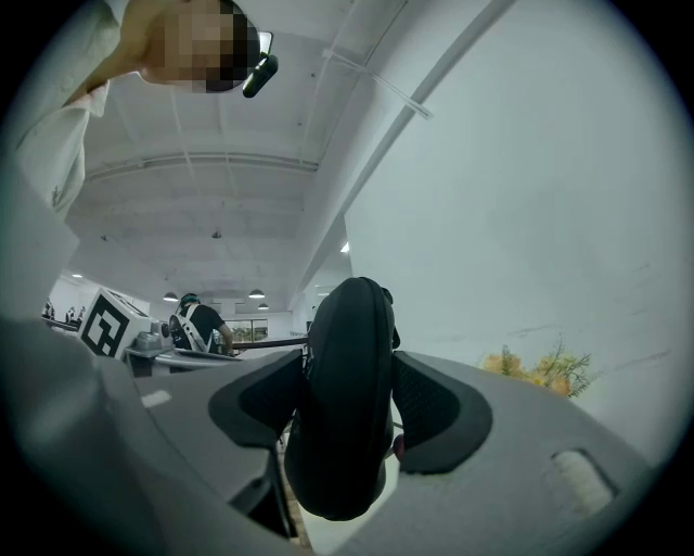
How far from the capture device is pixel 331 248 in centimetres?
213.2

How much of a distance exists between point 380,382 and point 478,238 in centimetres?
57.1

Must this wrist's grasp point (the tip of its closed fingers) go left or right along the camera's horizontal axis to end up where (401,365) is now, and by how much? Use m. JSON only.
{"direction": "right", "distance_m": 0.041}

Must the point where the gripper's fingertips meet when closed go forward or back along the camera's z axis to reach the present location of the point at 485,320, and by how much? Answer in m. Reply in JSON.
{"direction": "forward", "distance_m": 0.311}

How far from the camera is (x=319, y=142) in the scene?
1.759 meters

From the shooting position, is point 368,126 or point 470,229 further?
point 368,126

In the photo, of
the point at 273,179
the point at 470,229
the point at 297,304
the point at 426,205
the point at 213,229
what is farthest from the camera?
the point at 297,304

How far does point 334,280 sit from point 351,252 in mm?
3745

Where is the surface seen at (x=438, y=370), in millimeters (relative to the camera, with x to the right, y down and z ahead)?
(47, 50, 71)

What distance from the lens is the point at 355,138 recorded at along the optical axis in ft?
3.780

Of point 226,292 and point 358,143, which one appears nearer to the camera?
point 358,143

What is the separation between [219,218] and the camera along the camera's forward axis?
2.954m

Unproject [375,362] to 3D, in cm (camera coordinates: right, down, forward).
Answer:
(1.6, 5.1, 8.8)

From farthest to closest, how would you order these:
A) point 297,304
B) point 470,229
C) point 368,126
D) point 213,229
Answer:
point 297,304
point 213,229
point 368,126
point 470,229

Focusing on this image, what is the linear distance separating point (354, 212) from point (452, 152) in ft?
2.867

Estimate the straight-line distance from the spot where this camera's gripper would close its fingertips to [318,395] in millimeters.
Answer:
32

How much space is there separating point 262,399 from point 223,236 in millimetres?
4737

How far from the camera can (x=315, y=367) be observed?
3.56 inches

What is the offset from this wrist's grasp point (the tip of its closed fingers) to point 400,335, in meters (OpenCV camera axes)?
(0.275, 0.255, 0.672)

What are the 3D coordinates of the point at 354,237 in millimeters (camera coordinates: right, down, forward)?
(53, -290, 1280)

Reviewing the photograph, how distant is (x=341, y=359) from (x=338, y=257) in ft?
13.983

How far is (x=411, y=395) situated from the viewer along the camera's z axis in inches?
3.13

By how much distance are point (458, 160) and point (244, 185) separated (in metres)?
3.088

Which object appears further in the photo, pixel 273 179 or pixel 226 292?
pixel 226 292

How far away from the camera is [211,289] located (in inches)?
208.50

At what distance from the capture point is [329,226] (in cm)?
168.2

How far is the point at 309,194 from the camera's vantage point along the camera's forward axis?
2639 mm
